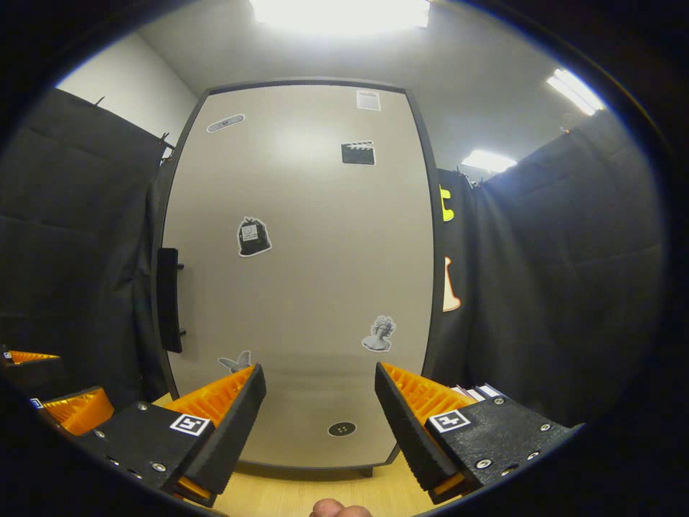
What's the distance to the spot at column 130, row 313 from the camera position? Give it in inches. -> 23.9in
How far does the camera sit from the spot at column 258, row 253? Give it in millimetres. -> 255mm
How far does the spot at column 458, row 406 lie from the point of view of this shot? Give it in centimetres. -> 7.7cm
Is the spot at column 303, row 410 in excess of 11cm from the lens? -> Yes
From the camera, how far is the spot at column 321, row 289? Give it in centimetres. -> 26.0cm
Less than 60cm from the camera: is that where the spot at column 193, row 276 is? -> Yes
